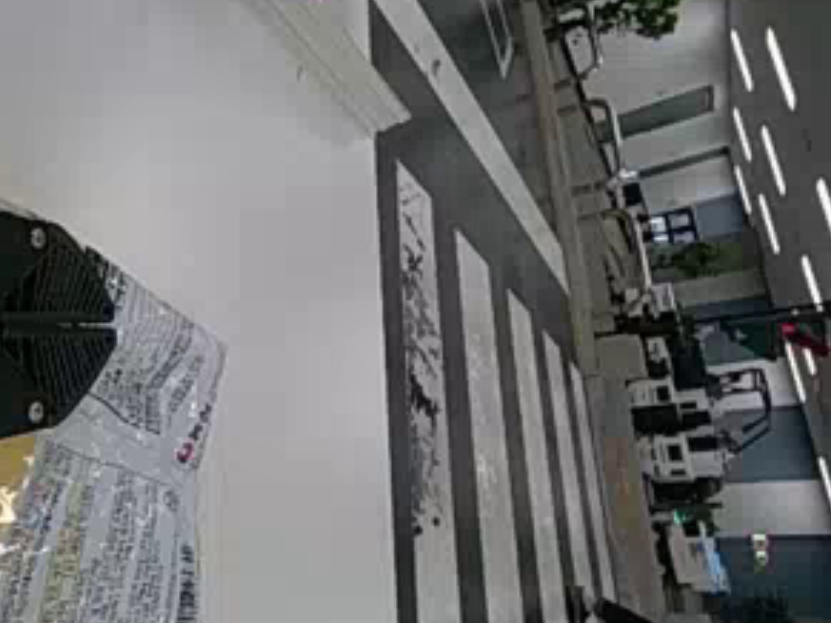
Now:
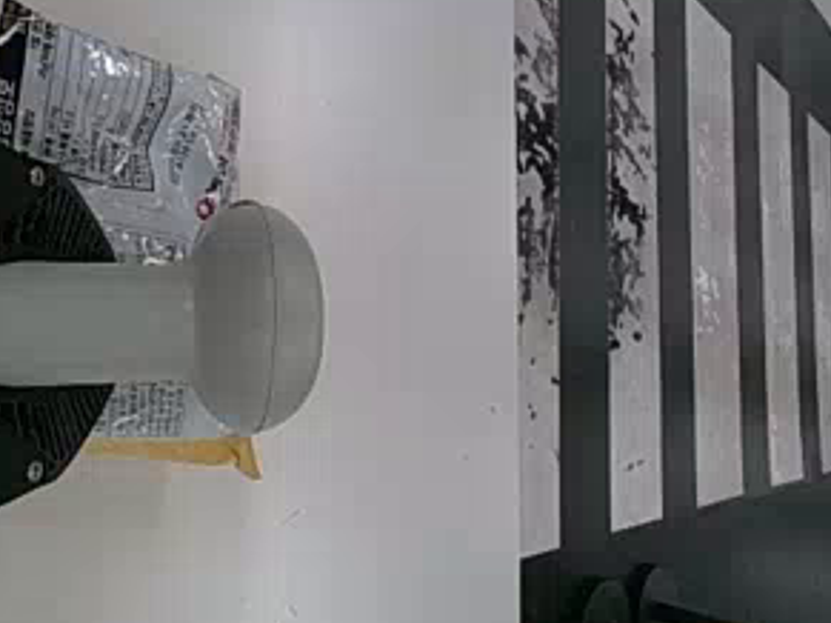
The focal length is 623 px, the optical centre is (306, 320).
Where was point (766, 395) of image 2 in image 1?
[538, 574]
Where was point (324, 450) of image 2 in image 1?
out of view
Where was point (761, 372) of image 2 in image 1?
[532, 552]
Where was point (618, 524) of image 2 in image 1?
out of view
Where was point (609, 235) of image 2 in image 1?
[410, 426]
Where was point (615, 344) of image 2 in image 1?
[418, 529]
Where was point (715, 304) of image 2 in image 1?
[493, 488]
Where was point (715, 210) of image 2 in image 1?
[488, 405]
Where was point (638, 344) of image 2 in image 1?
[437, 528]
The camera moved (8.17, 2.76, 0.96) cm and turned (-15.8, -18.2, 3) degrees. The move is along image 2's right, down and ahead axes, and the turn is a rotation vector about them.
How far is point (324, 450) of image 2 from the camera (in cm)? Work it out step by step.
In image 1: out of view, so can't triangulate
Estimated depth ≈ 35.4 cm
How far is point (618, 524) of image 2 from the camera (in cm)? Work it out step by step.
In image 1: out of view, so can't triangulate
Estimated depth ≈ 210.9 cm
